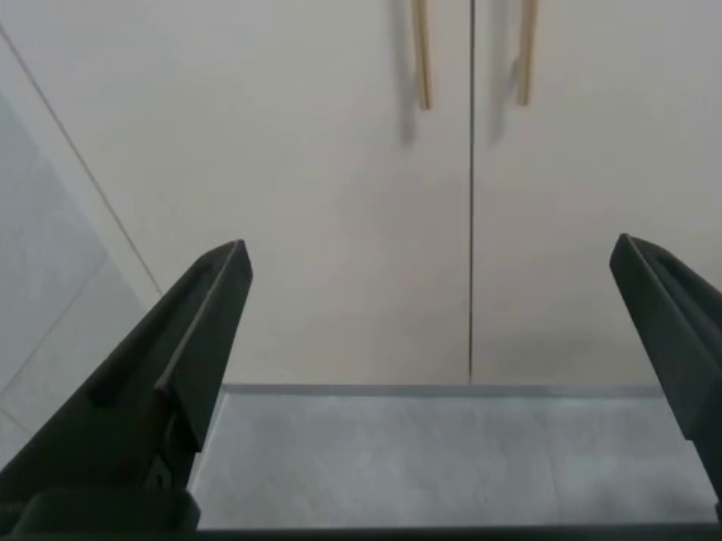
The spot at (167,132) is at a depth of 47 centimeters.
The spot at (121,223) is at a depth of 56 centimeters.
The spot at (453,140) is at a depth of 44 centimeters.
